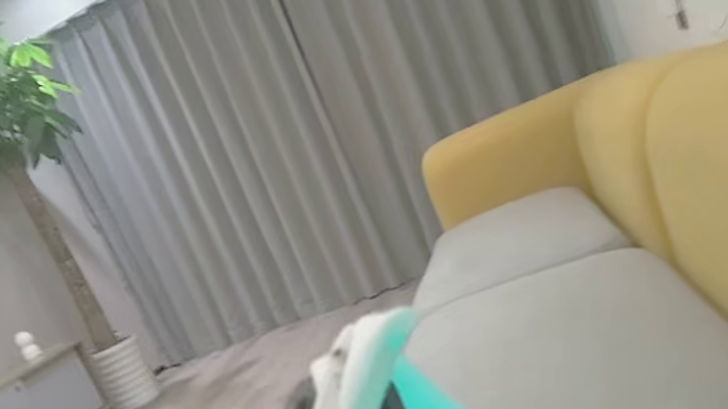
point (194, 405) distance from lens: 10 feet.
point (161, 10) / point (293, 231) distance: 4 feet.
point (408, 250) depth value: 12 feet.
3D dist point (408, 250) to point (37, 54): 7 feet.
point (98, 305) observed depth: 11 feet.
range to point (161, 10): 13 feet.
point (293, 231) camera depth: 13 feet.
